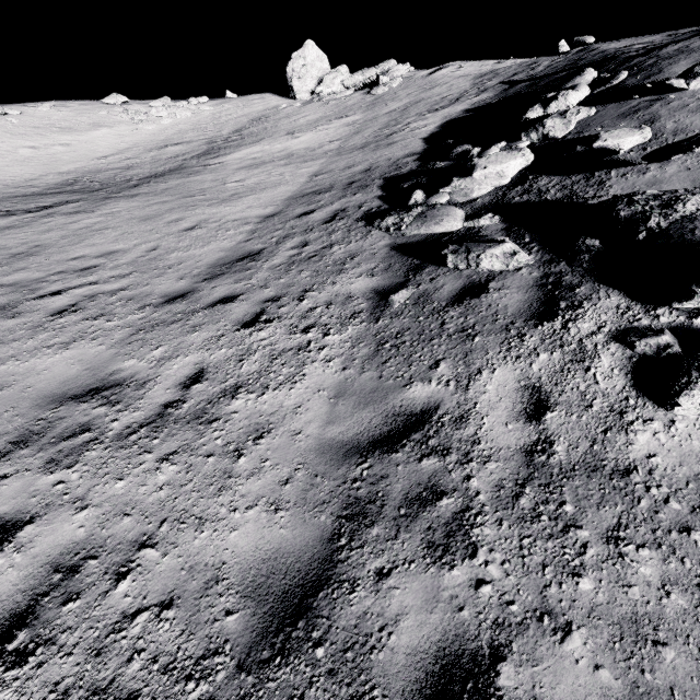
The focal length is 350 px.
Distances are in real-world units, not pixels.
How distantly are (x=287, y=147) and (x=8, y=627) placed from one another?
699 inches

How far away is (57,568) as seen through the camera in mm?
2967

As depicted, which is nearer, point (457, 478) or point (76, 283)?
point (457, 478)

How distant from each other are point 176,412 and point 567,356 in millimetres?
4538

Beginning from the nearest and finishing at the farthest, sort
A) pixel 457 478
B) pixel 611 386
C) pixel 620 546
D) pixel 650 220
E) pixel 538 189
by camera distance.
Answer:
pixel 620 546 < pixel 457 478 < pixel 611 386 < pixel 650 220 < pixel 538 189

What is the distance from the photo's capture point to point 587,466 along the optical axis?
9.96ft

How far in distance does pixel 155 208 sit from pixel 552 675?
14021 millimetres

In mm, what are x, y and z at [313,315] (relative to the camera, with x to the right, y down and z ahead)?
(-573, -539, 5477)

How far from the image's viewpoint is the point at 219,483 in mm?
3475

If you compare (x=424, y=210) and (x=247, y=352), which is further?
(x=424, y=210)

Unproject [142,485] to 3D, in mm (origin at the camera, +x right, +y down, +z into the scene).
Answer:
(-2096, 1366, 3539)

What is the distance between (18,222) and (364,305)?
1400cm

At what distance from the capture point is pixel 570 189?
6.21m

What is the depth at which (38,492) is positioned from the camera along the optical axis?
3.57 meters

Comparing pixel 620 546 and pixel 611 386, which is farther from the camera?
pixel 611 386

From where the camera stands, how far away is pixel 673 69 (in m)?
8.73

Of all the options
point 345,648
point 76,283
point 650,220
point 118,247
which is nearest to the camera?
point 345,648

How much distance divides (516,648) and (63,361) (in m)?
6.53

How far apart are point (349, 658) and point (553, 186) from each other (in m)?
7.56

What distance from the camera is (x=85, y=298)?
7.04m

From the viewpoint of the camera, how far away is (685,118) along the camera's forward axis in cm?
670

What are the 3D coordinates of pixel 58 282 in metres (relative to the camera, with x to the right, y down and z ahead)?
(-6.48, -1.49, 7.78)

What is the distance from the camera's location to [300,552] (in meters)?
2.89
